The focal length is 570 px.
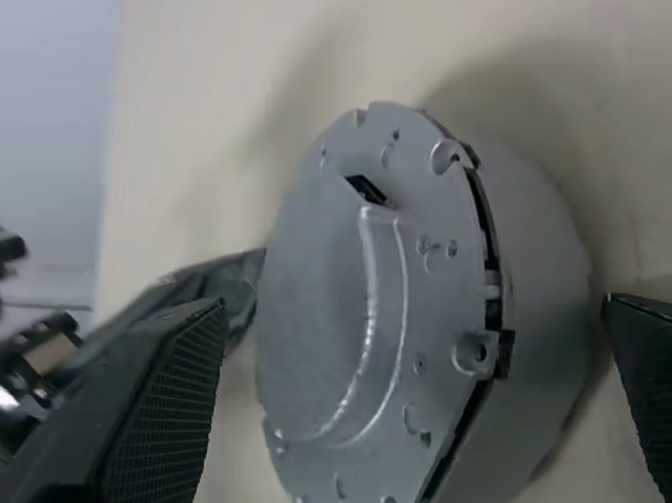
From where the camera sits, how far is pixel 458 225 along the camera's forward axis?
93 mm

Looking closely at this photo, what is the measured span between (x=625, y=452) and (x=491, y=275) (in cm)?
4.3

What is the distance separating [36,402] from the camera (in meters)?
0.153

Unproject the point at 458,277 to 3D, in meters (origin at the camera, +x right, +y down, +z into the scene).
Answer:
(0.020, 0.004, 0.092)

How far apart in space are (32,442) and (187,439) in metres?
0.023

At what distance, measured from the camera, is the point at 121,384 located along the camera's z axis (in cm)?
6.8

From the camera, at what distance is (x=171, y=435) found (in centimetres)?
7.4

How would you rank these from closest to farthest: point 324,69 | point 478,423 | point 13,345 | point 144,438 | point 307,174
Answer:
point 144,438
point 478,423
point 307,174
point 13,345
point 324,69

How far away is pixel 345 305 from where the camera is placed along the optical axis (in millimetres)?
104

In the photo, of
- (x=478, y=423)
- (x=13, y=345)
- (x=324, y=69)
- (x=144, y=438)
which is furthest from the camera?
(x=324, y=69)

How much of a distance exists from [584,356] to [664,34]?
6.3 centimetres

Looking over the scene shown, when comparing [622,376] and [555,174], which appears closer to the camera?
[622,376]

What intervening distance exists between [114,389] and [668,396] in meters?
0.073

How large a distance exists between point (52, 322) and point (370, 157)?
0.388 feet

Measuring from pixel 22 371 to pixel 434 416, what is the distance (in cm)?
12.1

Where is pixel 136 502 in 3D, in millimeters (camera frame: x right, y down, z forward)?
(-22, 28, 63)

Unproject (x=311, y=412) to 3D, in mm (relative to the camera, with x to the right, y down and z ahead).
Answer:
(-5, 32, 111)

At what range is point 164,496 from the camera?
7.2cm

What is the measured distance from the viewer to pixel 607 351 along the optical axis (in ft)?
0.339

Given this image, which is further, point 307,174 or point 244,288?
point 244,288

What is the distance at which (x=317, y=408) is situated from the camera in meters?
0.109

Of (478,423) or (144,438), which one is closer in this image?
(144,438)

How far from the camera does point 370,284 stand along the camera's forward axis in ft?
0.321
